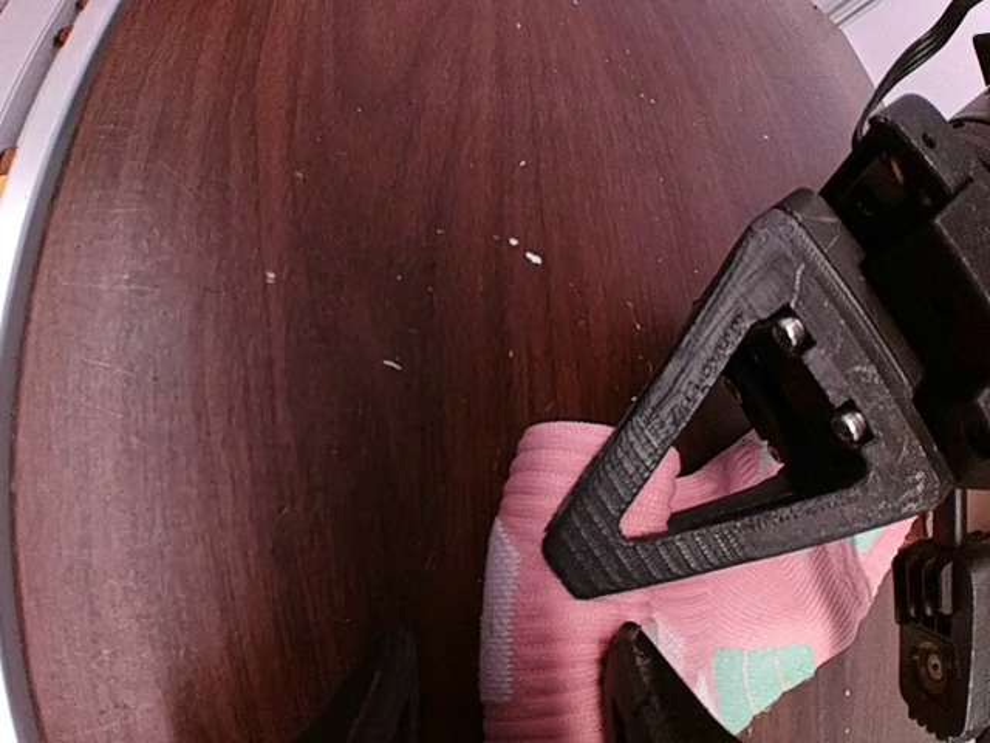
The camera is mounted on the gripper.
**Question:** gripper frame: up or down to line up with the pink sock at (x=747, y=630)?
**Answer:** Down.

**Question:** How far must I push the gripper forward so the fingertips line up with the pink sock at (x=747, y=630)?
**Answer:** About 0.023 meters.

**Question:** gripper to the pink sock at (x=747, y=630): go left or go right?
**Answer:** Right.

